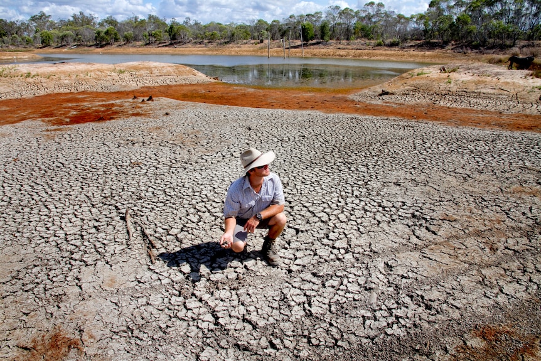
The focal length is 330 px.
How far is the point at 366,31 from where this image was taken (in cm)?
7394

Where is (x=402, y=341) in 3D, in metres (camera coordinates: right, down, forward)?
(1.17, 1.43, 2.90)

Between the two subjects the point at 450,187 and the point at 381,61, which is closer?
the point at 450,187

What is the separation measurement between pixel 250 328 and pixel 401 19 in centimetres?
8493

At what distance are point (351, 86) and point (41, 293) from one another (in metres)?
22.1

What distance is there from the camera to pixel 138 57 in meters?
56.3

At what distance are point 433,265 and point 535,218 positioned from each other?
223 centimetres

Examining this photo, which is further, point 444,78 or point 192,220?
point 444,78

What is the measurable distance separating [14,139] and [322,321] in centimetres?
968

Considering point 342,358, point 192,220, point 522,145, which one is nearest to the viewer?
point 342,358

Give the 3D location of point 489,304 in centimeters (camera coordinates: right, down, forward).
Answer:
(220, 124, 328)

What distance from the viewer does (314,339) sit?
2934 mm

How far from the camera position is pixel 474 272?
3705mm

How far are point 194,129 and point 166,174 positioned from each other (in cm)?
338

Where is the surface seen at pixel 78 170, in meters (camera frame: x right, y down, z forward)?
(-3.88, -0.20, 6.59)

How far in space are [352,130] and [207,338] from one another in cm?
772

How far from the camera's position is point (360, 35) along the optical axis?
76000 millimetres

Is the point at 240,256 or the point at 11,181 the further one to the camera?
the point at 11,181

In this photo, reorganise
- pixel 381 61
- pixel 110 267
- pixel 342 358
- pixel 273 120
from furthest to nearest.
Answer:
pixel 381 61 > pixel 273 120 > pixel 110 267 > pixel 342 358

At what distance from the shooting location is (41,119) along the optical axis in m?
11.0

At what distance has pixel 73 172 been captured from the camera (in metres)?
6.47

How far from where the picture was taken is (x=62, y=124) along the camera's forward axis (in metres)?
10.4

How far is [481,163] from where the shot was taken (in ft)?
22.4
